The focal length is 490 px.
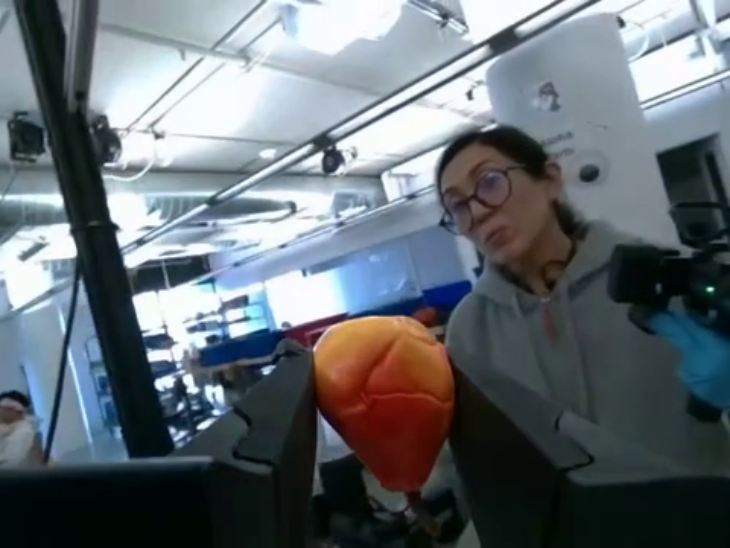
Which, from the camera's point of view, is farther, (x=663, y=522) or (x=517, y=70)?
(x=517, y=70)

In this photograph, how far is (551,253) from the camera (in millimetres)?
660

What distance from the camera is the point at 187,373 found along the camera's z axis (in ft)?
14.21

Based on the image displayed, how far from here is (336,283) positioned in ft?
16.41

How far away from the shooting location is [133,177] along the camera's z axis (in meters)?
3.91

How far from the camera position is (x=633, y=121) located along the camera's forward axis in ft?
6.60

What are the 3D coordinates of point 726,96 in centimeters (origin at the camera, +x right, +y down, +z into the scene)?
(286.0, -140.7, 406.4)

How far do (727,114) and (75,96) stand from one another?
489.2 cm

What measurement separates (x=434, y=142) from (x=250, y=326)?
105.34 inches

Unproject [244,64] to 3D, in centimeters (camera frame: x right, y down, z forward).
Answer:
(-79.6, -137.2, 318.9)

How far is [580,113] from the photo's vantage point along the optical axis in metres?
2.02

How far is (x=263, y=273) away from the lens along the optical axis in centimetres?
497.6

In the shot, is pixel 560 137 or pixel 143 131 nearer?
pixel 560 137

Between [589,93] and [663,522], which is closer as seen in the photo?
[663,522]

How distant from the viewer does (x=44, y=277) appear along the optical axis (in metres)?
4.54

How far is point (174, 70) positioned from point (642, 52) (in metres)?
3.50

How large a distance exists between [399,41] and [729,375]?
3.55 meters

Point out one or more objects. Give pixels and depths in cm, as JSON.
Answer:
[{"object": "grey hoodie", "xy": [560, 352], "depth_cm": 64.1}]
